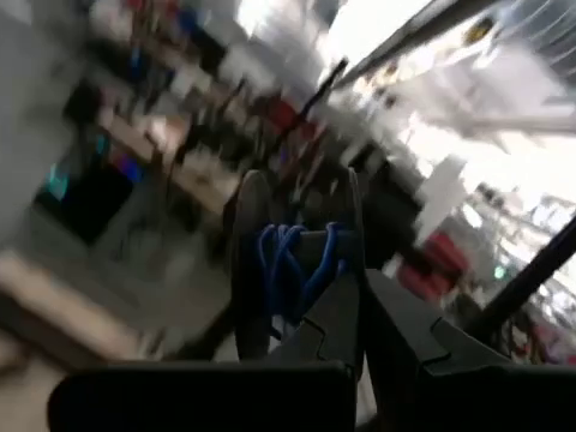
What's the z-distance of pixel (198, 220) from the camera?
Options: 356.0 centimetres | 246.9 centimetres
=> 356.0 centimetres
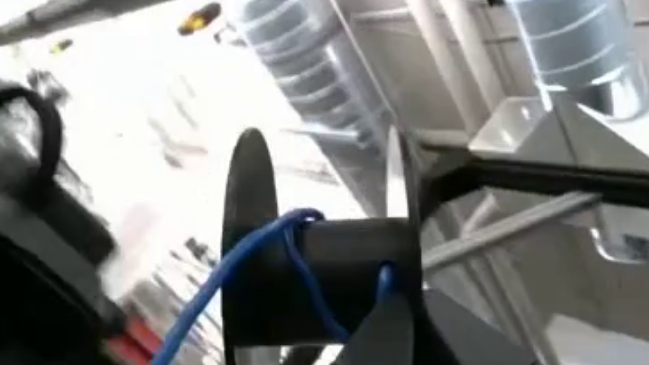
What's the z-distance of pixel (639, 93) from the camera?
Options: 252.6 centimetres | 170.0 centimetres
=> 170.0 centimetres
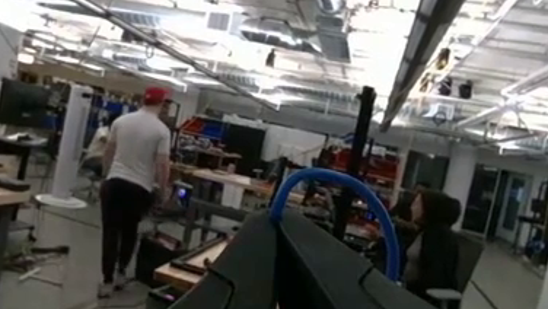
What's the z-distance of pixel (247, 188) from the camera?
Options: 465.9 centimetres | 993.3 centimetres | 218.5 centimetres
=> 465.9 centimetres
